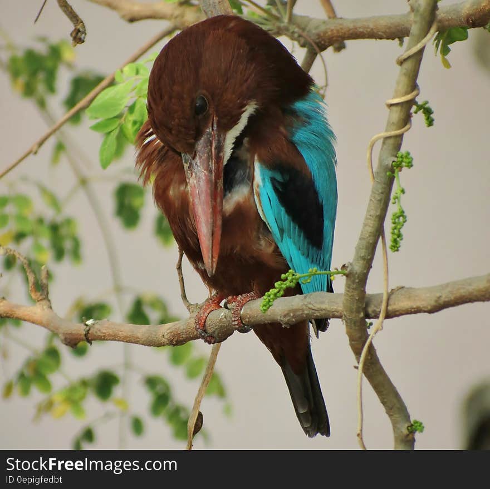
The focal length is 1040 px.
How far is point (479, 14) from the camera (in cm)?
45.4
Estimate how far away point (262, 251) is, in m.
0.545
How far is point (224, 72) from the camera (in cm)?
50.8
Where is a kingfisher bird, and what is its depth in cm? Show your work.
Location: (243, 179)
Endpoints: (206, 22), (310, 436)
Apparent size = √((310 − 206)² + (436 − 22)²) = 427 px
True size ≈ 22.0 cm
Distance from the camera = focal length × true size / apparent size = 1040 × 22.0 / 427 = 53.6 cm
